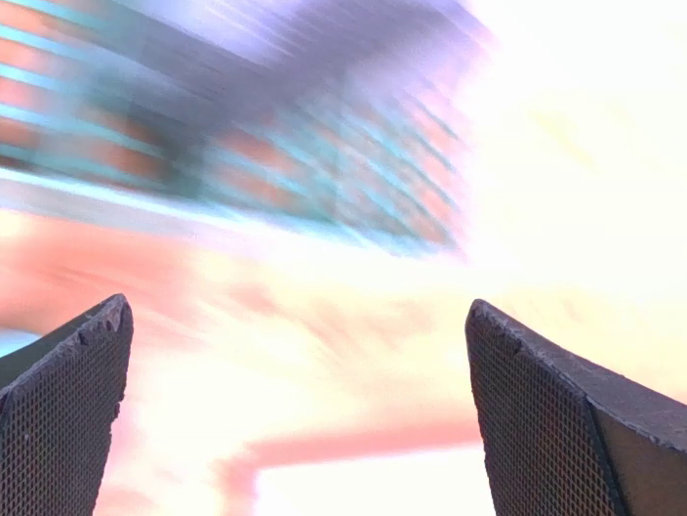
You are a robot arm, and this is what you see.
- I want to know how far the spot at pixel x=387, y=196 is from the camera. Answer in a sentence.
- The depth of the spot at pixel x=387, y=196 is 48.8 centimeters.
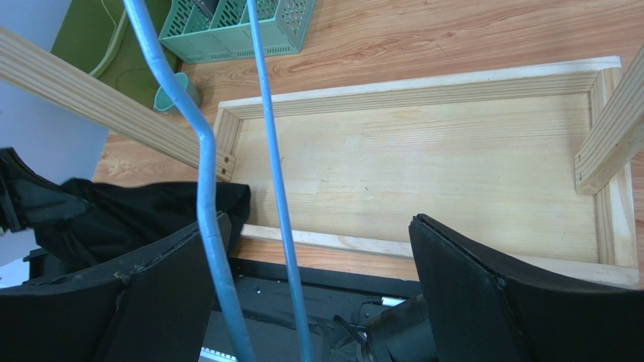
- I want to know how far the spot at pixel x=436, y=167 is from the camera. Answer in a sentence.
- The depth of the spot at pixel x=436, y=167 is 43.2 centimeters.
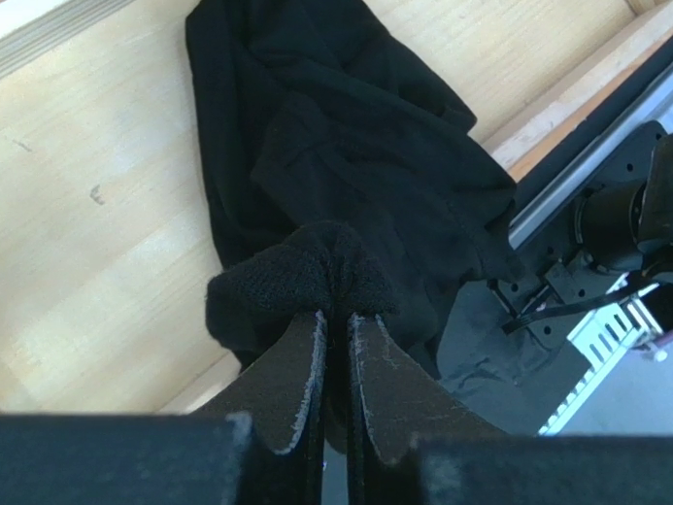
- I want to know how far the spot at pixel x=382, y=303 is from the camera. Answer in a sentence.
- The depth of the spot at pixel x=382, y=303 is 12.8 centimeters.
